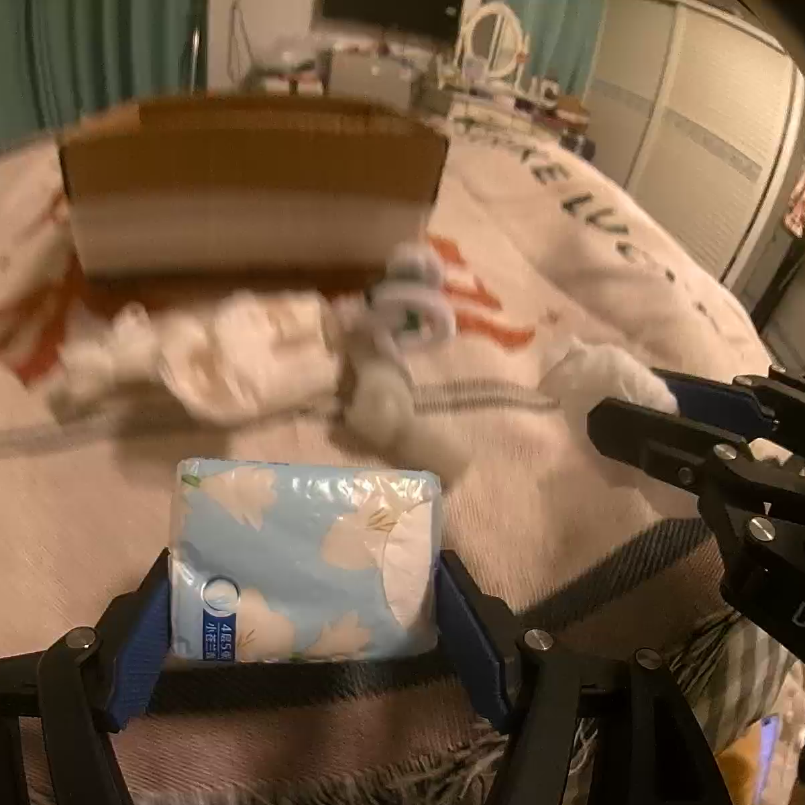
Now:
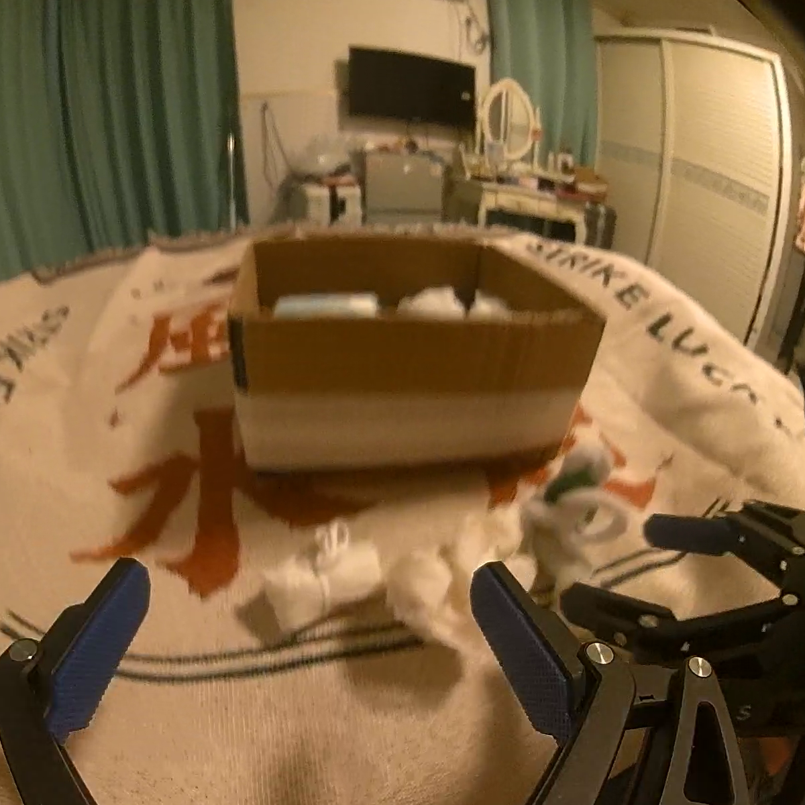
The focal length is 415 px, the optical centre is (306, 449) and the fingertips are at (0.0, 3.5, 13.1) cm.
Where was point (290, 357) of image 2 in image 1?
[106, 165]
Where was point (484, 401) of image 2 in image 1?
[297, 202]
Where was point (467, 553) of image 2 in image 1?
[231, 325]
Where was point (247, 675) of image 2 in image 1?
[36, 446]
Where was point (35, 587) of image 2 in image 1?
out of view
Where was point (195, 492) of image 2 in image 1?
[47, 308]
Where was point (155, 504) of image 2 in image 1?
[16, 321]
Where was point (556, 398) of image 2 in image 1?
[390, 211]
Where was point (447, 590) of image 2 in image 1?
[191, 351]
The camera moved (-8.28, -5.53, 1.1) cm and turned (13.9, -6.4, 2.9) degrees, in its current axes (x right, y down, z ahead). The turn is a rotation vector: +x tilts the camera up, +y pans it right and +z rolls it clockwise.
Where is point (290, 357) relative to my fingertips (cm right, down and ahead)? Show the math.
Same point in image 1: (106, 165)
Lens distortion: too large to triangulate
Depth by eye ≈ 18.5 cm
Right of the camera = (x - centre x) · depth / focal length = (290 - 306) · 18.5 / 415 = -0.7 cm
Down from the camera = (y - centre y) · depth / focal length = (357 - 449) · 18.5 / 415 = -4.1 cm
Offset = (right, down, depth) - fingertips = (-0.7, -4.1, 18.5) - (0.0, 3.5, 13.1) = (-0.7, -7.6, 5.4) cm
Between the fingers? no
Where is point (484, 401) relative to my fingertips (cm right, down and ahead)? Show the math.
Same point in image 1: (297, 202)
Lens distortion: too large to triangulate
Depth by eye ≈ 20.6 cm
Right of the camera ≈ 9.5 cm
Down from the camera ≈ -2.6 cm
Offset = (right, down, depth) - fingertips = (9.5, -2.6, 20.6) - (0.0, 3.5, 13.1) = (9.5, -6.1, 7.5) cm
Between the fingers? no
